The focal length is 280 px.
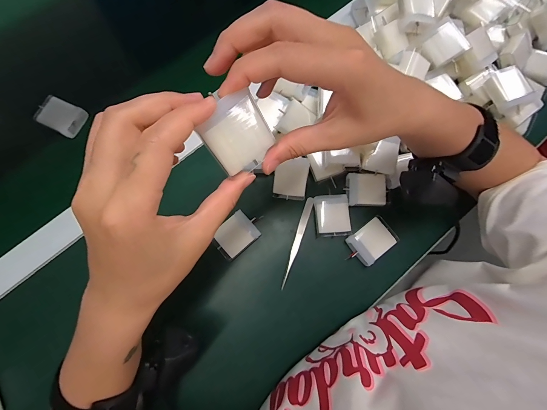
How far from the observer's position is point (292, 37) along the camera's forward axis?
6.12 inches

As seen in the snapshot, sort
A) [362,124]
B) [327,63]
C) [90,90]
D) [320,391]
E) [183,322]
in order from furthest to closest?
[90,90], [183,322], [320,391], [362,124], [327,63]

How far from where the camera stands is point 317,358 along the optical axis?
28.3 cm

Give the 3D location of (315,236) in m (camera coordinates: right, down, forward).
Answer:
(0.055, 0.040, 0.354)

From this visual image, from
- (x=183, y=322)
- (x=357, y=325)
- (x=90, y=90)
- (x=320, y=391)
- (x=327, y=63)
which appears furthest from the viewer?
(x=90, y=90)

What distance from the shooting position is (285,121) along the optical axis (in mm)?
330

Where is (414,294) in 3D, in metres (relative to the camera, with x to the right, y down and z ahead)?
(0.158, 0.100, 0.307)

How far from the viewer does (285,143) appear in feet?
0.617

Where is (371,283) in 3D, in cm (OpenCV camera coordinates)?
(11.9, 9.6, 33.6)

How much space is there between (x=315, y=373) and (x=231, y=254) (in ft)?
0.495

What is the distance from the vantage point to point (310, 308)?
13.25 inches

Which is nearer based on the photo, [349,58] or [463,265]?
[349,58]

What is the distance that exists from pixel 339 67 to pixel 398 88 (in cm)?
5.9

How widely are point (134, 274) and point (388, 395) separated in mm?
200

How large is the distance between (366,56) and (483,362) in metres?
0.222

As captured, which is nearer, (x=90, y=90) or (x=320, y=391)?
(x=320, y=391)

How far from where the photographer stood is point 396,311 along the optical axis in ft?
0.913

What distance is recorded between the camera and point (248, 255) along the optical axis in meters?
0.350

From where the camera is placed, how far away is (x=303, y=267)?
1.147 ft

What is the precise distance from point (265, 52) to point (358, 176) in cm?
23.5

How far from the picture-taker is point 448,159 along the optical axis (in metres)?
0.260

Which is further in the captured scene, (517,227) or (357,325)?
(357,325)

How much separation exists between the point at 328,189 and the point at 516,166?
188 millimetres
